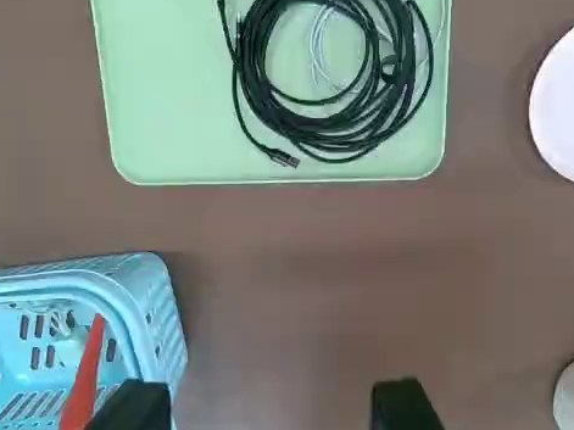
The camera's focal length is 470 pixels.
What's the spatial distance between the surface at column 271, row 268 and the surface at column 255, row 166? Round it. 0.13 metres
What's the depth to the surface at column 279, row 171? Round it. 0.55 metres
Distance of the surface at column 461, row 107 from the lens? Round it. 0.52 metres
How far is the surface at column 345, row 98 from me, looking through this camera? Round it. 0.52 metres
Straight-line distance, the surface at column 461, row 107 to the surface at column 279, row 171? Round it. 0.21 metres
How far is the surface at column 271, row 268 from me, looking through this camera? Round it. 0.58 metres
How far away does the surface at column 184, row 199 sit from the point where this was shot? Round it. 0.57 metres
